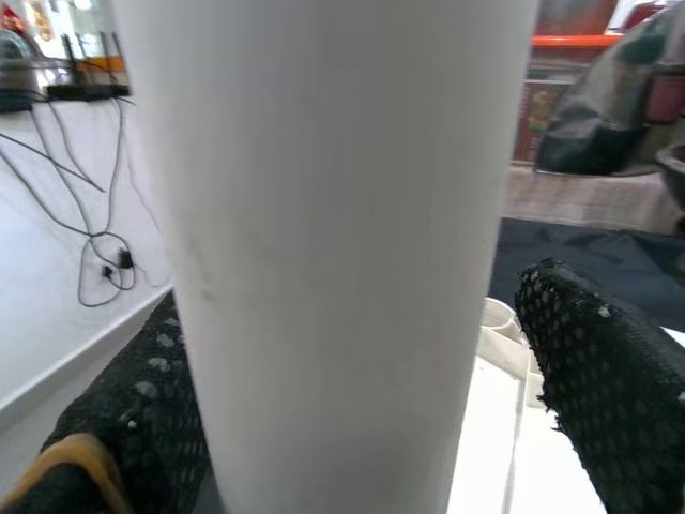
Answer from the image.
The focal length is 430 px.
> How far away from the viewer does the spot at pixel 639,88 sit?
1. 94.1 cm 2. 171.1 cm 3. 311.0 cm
1
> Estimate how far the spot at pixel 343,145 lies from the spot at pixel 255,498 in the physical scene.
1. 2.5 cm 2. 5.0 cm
2
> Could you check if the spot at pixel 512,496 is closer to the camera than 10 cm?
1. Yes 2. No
2
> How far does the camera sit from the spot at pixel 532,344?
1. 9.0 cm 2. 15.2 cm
1
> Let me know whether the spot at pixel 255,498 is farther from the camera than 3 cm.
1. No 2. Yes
2
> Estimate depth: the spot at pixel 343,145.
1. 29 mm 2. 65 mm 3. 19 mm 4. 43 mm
4
